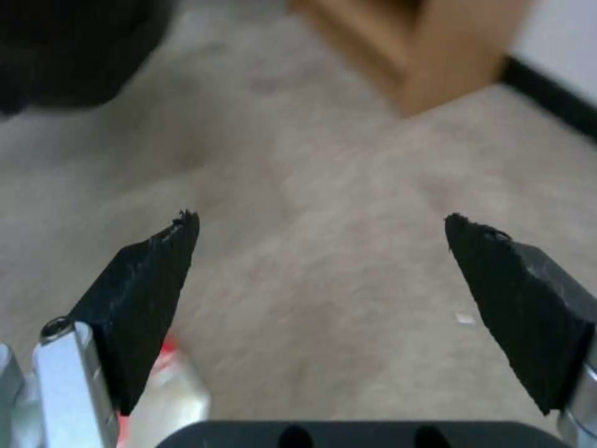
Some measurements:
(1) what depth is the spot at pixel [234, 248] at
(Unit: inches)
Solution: Approx. 14.0 inches.
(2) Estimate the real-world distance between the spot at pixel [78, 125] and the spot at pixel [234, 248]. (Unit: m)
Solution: Approx. 0.295 metres.
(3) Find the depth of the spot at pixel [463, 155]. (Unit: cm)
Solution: Approx. 53.2 centimetres.
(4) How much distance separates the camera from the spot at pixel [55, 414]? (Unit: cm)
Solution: Approx. 5.7 centimetres.
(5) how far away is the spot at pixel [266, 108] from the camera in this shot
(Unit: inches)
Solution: Approx. 21.0 inches.
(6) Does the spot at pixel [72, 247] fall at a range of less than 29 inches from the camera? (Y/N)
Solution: Y.
